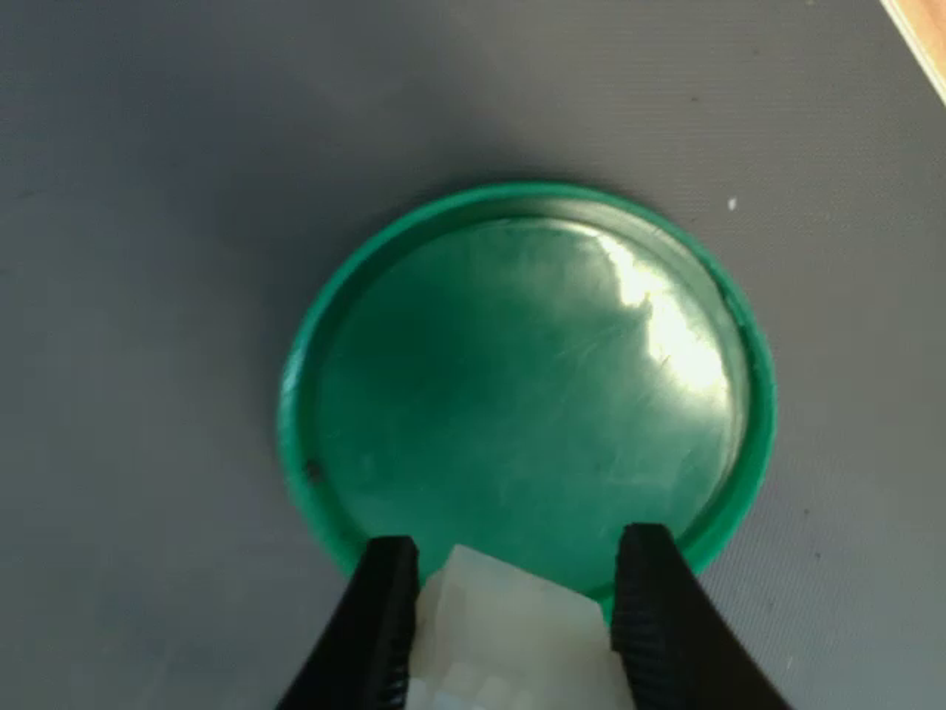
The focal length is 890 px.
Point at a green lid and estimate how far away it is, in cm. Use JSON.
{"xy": [525, 388], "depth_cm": 15.9}
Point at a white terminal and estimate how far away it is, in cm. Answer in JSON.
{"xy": [510, 641], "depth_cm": 10.4}
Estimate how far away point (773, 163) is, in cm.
15.0
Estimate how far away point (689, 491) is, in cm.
16.8
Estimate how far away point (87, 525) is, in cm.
16.5
